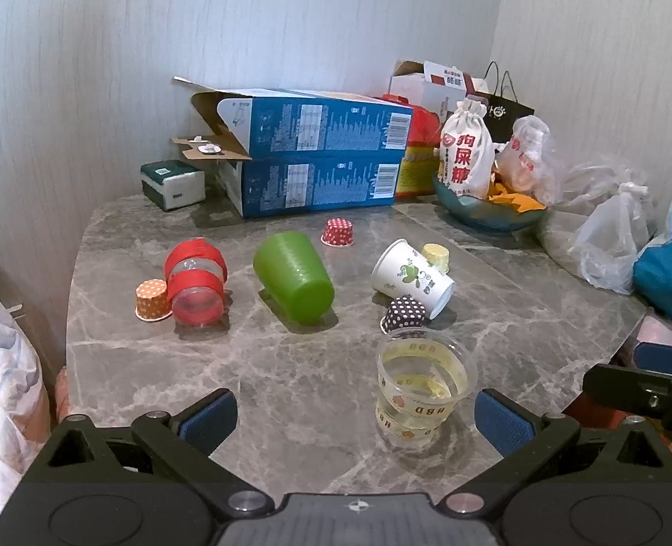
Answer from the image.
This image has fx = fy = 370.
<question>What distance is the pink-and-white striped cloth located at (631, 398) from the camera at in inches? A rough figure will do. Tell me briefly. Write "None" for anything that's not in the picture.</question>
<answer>None</answer>
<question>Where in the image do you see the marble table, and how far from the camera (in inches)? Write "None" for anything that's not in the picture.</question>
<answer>(306, 402), 11 inches</answer>
